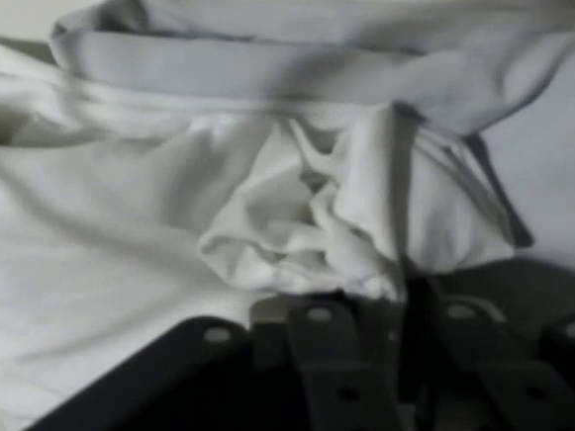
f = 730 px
<question>The spot at pixel <526, 1> vs the spot at pixel <336, 344>, which is nearer the lens?</question>
<answer>The spot at pixel <336, 344></answer>
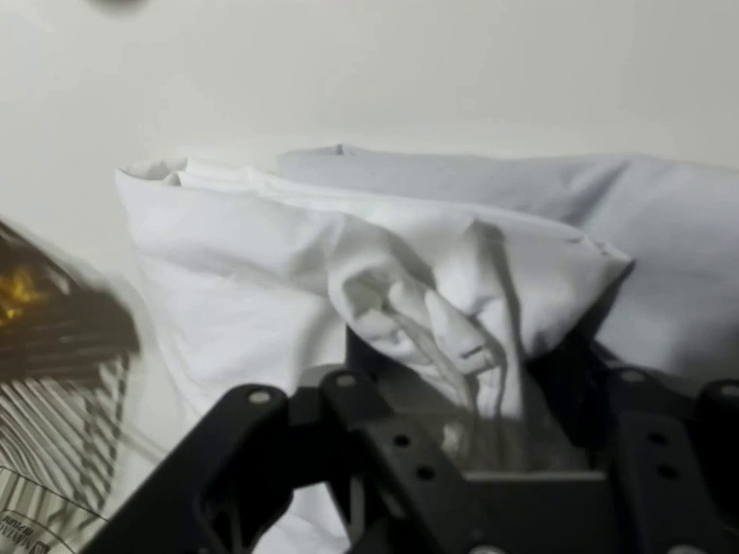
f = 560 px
<question>The spot at pixel <582, 385> vs the spot at pixel <4, 359>, which is nearer the lens?</question>
<answer>The spot at pixel <582, 385></answer>
